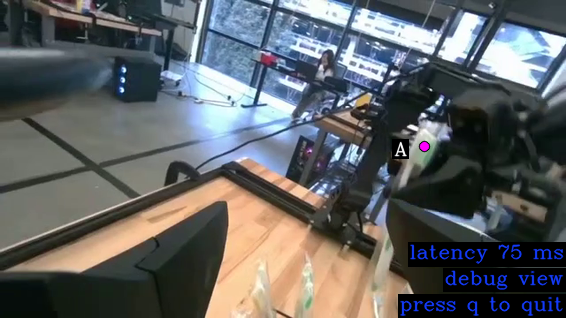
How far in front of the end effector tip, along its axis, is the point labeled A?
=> 0.184 m
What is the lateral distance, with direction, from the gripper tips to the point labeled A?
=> 0.132 m right
